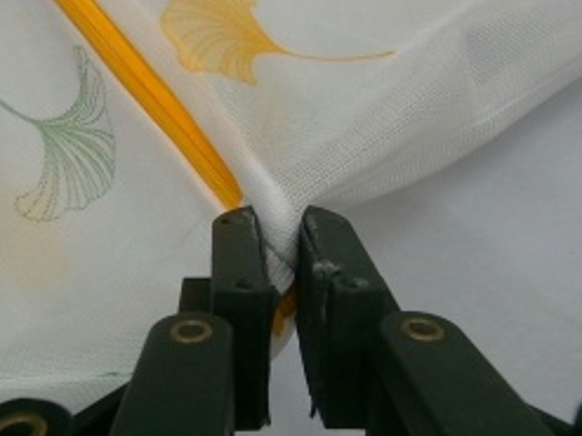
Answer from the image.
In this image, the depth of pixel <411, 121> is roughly 13 centimeters.
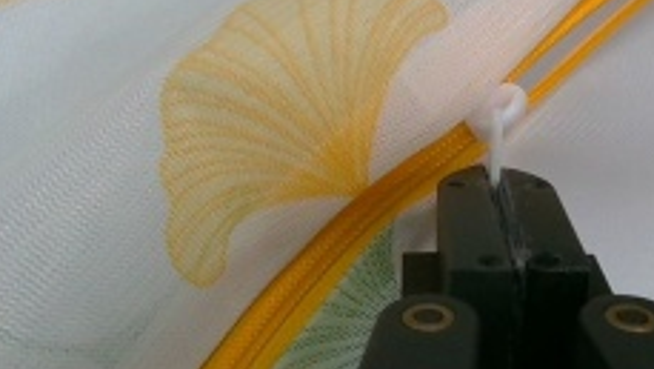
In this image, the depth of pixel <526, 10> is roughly 14 centimeters.
